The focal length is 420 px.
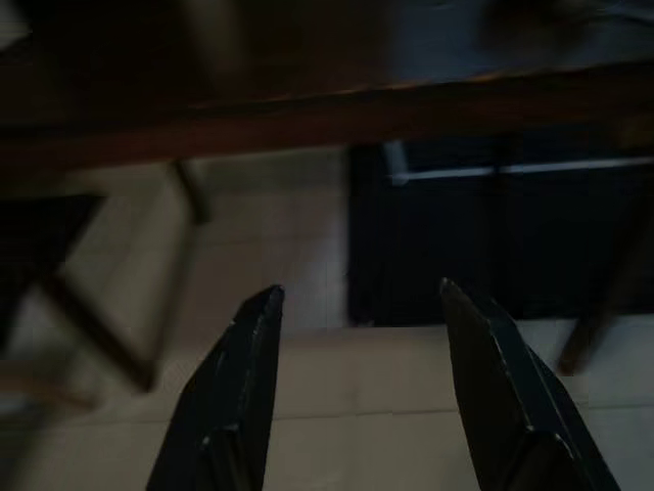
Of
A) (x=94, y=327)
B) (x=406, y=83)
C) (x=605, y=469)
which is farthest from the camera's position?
(x=94, y=327)

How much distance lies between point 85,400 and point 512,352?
104.5cm

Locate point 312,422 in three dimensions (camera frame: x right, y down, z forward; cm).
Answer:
(-3.9, 36.7, 86.2)

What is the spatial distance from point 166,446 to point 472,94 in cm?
47.0

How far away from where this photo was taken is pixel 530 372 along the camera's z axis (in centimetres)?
7.4

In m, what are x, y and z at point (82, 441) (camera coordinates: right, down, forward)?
(-0.519, 0.410, 0.869)

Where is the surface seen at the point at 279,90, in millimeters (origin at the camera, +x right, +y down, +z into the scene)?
(-59, -176, 477)

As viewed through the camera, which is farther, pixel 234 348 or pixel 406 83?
pixel 406 83

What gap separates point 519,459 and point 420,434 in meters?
0.843

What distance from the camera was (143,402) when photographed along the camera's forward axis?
91.8 cm

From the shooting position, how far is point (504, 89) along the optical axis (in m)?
0.451

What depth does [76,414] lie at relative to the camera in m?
0.908

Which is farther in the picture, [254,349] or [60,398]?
[60,398]

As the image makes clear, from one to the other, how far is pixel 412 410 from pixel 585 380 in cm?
36.9

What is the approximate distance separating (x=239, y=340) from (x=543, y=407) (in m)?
0.055

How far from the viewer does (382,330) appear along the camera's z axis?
99.0cm

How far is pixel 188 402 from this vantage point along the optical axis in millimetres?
72

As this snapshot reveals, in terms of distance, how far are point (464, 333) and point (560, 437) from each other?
1.27 inches

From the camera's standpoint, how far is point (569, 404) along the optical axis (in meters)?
0.071

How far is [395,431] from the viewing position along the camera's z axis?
837 mm

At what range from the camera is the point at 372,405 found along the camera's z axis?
34.47 inches

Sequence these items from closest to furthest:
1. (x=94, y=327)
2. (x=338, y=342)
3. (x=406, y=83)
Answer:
(x=406, y=83), (x=94, y=327), (x=338, y=342)

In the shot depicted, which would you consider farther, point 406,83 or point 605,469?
point 406,83
